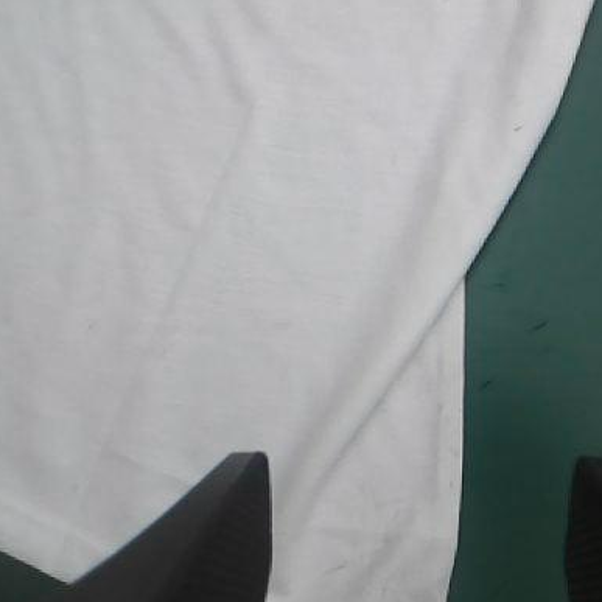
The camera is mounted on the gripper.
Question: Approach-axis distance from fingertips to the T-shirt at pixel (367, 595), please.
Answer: Roughly 13.9 centimeters.

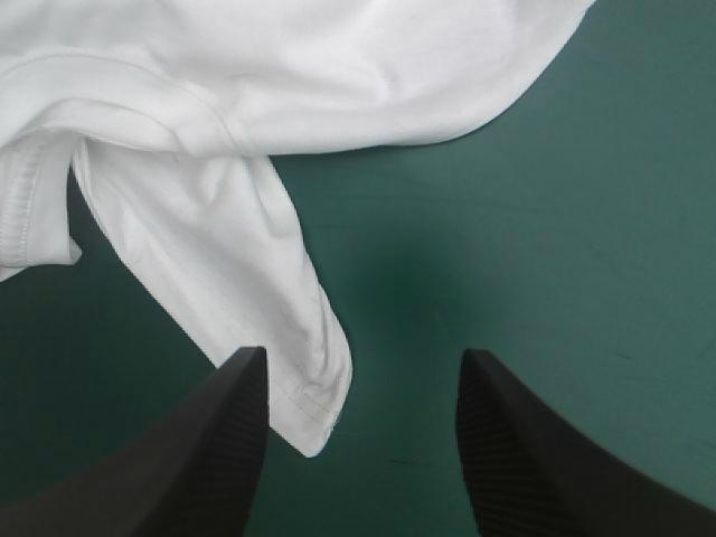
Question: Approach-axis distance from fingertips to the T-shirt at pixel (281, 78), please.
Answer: Roughly 15.5 centimeters.

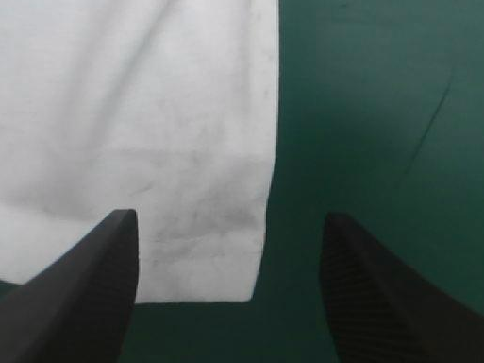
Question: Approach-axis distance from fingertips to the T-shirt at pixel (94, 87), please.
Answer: Roughly 5.2 centimeters.

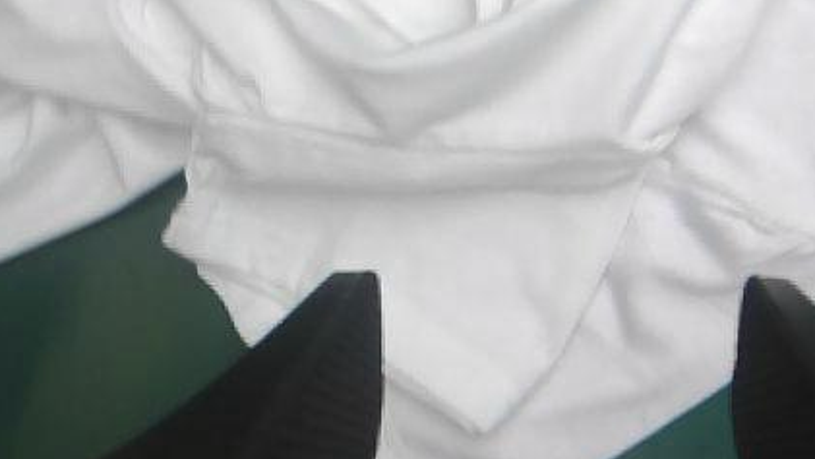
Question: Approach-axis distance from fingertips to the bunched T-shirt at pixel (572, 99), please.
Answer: Roughly 25.5 centimeters.

